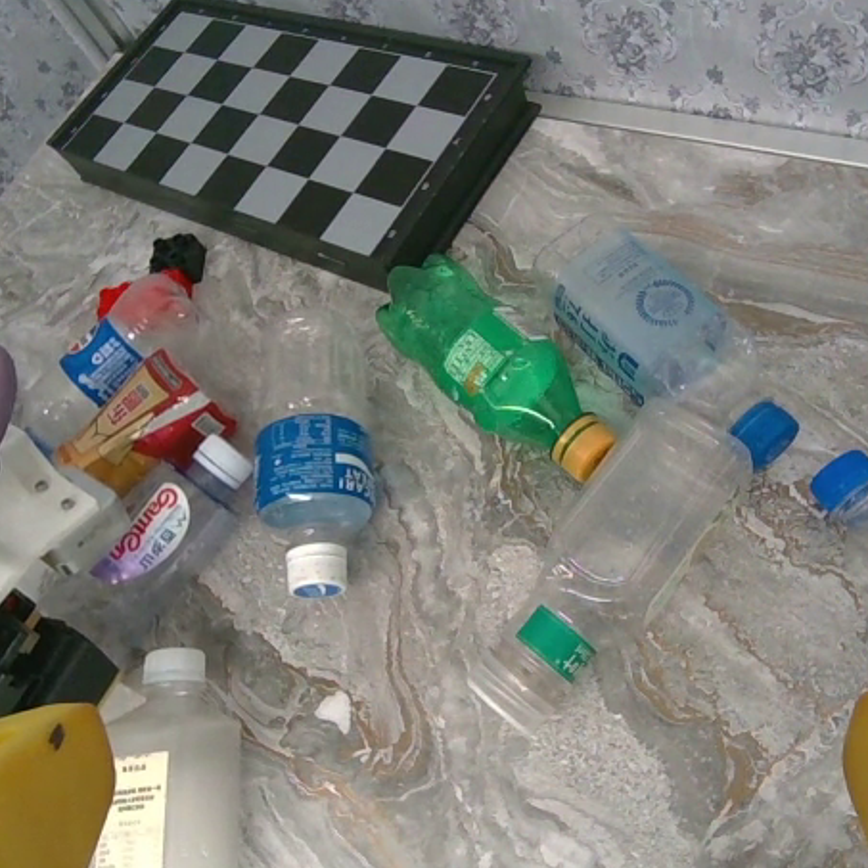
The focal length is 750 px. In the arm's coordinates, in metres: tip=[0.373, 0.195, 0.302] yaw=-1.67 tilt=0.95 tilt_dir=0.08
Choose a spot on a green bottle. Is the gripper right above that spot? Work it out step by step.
Green bottle: at (487, 355)
Spot straight below the gripper: (632, 815)
Error right in the picture: about -0.044 m
Error up in the picture: about 0.212 m
Picture right, in the arm's axes = (cos(yaw), sin(yaw)) = (cos(-1.67), sin(-1.67)) = (-0.099, -0.995)
Picture up, in the arm's axes = (-sin(yaw), cos(yaw)) = (0.995, -0.099)
Move = error right * picture right + error up * picture up = -0.044 * (-0.099, -0.995) + 0.212 * (0.995, -0.099) = (0.215, 0.023) m
Target = tip + move = (0.373, 0.195) + (0.215, 0.023) = (0.588, 0.218) m
Distance to move = sqrt(0.215^2 + 0.023^2) = 0.216 m
Lined up (within 0.02 m)? 0.216 >= 0.02, so no
